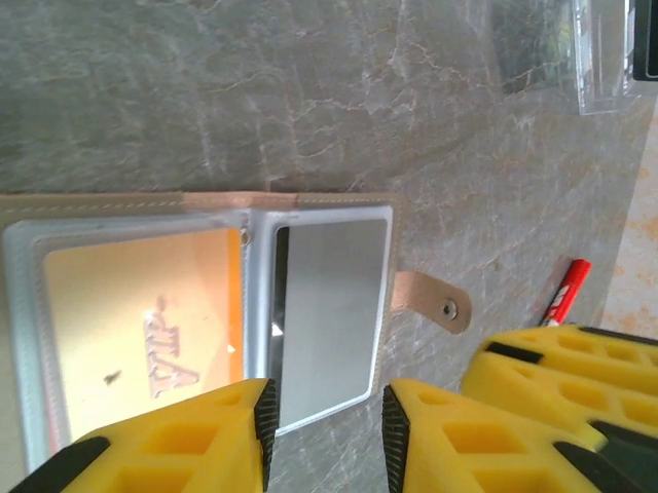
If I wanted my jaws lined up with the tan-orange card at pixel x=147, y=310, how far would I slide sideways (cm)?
5.3 centimetres left
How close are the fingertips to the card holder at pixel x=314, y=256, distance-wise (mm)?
71 millimetres
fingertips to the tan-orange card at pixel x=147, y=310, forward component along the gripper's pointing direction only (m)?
0.028 metres
